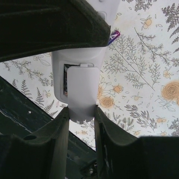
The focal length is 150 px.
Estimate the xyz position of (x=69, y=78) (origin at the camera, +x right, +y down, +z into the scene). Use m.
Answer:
(-0.017, -0.009, 0.124)

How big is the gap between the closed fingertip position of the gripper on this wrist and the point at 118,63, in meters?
0.17

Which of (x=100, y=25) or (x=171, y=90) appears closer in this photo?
(x=100, y=25)

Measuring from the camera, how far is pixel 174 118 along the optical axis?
35.1 centimetres

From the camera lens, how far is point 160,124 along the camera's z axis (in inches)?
13.99

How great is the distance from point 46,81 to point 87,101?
179mm

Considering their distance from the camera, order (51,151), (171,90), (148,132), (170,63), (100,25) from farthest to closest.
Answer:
(148,132)
(171,90)
(170,63)
(100,25)
(51,151)

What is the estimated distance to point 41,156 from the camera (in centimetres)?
5.1

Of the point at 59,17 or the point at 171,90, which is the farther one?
the point at 171,90

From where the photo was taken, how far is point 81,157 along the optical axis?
0.39 meters

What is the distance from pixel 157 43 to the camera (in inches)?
10.78

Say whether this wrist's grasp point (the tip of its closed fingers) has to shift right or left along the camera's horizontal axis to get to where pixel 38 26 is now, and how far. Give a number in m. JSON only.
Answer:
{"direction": "left", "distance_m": 0.021}

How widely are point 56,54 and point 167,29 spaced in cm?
23.7

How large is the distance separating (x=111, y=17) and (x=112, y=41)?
0.18m

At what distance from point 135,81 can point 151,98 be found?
59mm

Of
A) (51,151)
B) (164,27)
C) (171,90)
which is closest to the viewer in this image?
(51,151)

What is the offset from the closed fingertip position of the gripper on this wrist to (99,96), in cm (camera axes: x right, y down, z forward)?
(2.9, -0.7, 16.5)

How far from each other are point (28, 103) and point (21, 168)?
29.7cm

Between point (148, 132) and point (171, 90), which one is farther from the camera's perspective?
point (148, 132)

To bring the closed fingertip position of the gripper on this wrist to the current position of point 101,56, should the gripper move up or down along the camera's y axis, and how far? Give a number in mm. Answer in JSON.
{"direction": "up", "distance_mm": 47}

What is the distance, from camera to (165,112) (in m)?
0.34

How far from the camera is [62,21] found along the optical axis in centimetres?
7.9

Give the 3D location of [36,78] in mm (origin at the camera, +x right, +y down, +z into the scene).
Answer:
(-106, -22, 288)

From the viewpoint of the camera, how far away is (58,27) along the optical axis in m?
0.08

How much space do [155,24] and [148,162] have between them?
11.09 inches

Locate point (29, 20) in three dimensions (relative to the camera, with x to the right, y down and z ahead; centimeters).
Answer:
(-3.2, -3.7, 7.6)

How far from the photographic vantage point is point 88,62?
11.9cm
